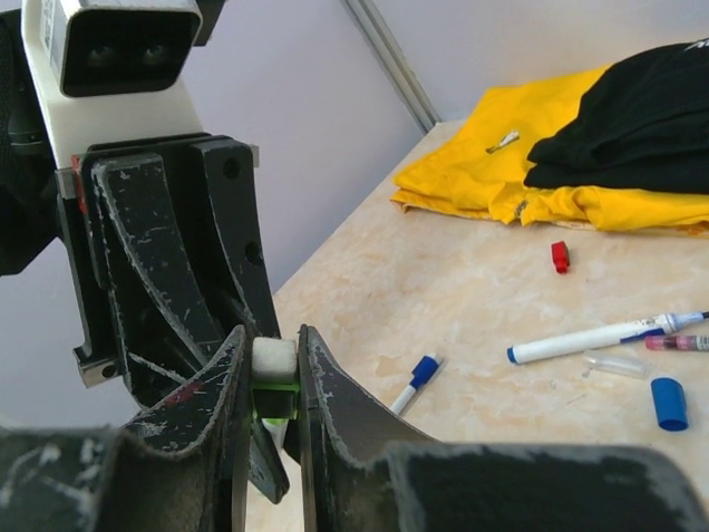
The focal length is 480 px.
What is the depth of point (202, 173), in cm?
17.4
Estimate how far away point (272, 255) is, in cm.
84.1
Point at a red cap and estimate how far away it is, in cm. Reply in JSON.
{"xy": [560, 257], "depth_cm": 44.6}
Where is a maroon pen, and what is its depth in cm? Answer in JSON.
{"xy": [708, 342], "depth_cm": 31.6}
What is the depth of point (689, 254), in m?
0.378
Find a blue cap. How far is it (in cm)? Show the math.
Location: (669, 404)
Edges: (665, 377), (675, 431)
Span in the image = sqrt((675 - 665)**2 + (431 - 377)**2) = 55 px
True span ~ 3.3 cm
Distance = focal length * true span / span in the image = 480 * 3.3 / 55 = 28.8 cm
